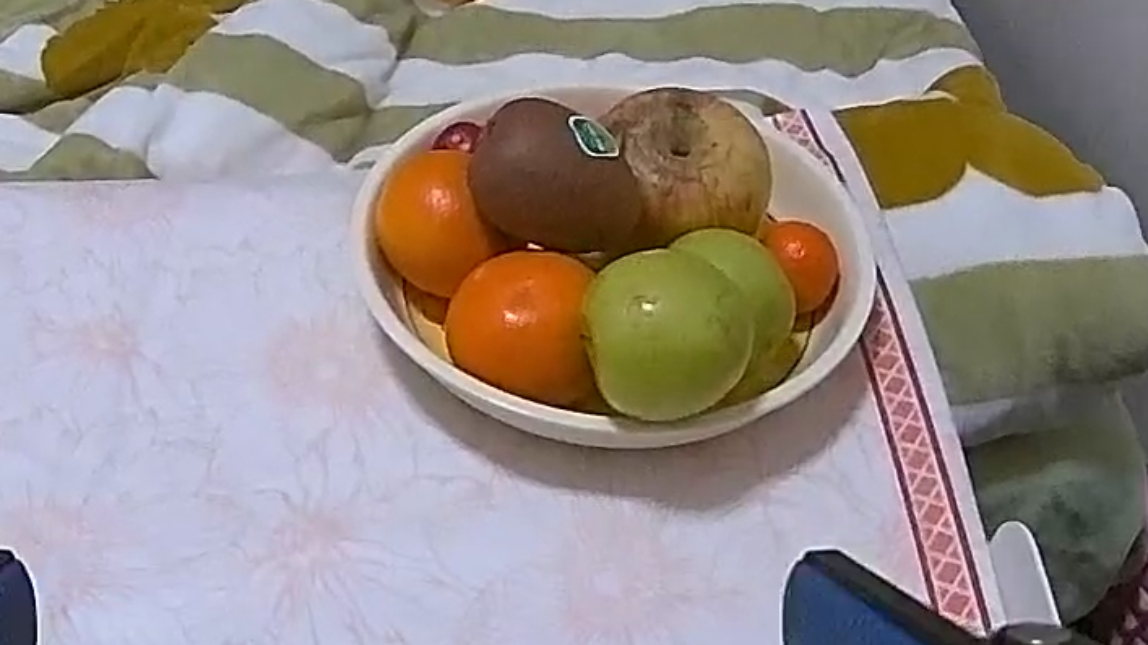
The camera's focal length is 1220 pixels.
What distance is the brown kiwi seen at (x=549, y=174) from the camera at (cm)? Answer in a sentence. Along the camera's viewing axis, the brown kiwi seen at (x=549, y=174) is 41.1 centimetres out.
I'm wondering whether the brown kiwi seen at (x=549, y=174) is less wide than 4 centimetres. no
